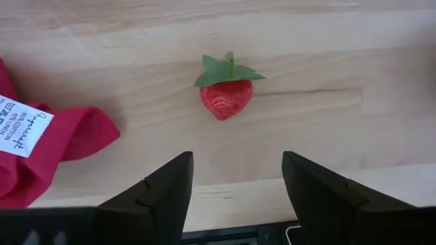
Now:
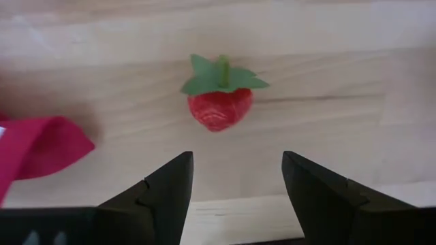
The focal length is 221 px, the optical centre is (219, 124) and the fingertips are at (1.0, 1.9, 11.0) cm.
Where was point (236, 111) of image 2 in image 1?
[240, 99]
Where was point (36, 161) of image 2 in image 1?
[76, 145]
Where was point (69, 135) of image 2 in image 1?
[101, 124]
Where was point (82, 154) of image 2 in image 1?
[111, 140]
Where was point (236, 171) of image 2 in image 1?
[239, 156]
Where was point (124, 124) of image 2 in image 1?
[146, 115]
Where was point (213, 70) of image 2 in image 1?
[221, 66]
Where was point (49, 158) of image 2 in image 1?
[86, 142]
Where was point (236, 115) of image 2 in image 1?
[240, 102]
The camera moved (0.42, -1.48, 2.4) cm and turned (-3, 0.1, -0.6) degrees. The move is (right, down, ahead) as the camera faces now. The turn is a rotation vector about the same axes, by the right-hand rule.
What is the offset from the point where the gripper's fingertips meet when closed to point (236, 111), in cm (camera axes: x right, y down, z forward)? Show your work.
In image 1: (240, 99)
Lens distortion: small
With the camera's turn undone = (240, 99) rotated by (3, -0.1, 0.6) degrees = (240, 87)
Disparity in y = 87 − 111 = -24 px
Pixels from centre = 87 − 124 = -37 px
Depth = (focal length × move down − pixels from centre × move ahead) / disparity = (221 × (-1.48) − (-37) × 2.4) / (-24) = (-327.08 − (-88.8)) / (-24) = -238.28 / (-24) = 9.9 cm
Right of the camera = (x − centre x) × depth / focal length = (236 − 219) × 9.9 / 221 = 0.8 cm
Down from the camera = (y − centre y) × depth / focal length = (111 − 124) × 9.9 / 221 = -0.6 cm
From the fingertips = (right, down, depth) − fingertips = (0.8, -0.6, 9.9) − (1.0, 1.9, 11.0) = (-0.2, -2.5, -1.1) cm
If I closed now, would that point be between the fingertips? no
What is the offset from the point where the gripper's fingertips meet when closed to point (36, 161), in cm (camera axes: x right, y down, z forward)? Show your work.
In image 1: (76, 145)
Lens distortion: small
With the camera's turn undone = (76, 145) rotated by (3, -0.1, 0.6) degrees = (76, 132)
Disparity in x = 76 − 36 = 40 px
Pixels from centre = 76 − 219 = -143 px
Depth = (focal length × move right − pixels from centre × move ahead) / disparity = (221 × 0.42 − (-143) × 2.4) / 40 = (92.82 − (-343.2)) / 40 = 436.02 / 40 = 10.9 cm
Right of the camera ≈ -9.2 cm
Down from the camera ≈ 1.9 cm
From the fingertips = (right, down, depth) − fingertips = (-9.2, 1.9, 10.9) − (1.0, 1.9, 11.0) = (-10.2, 0.0, -0.1) cm
If I closed now, would that point be between the fingertips? no
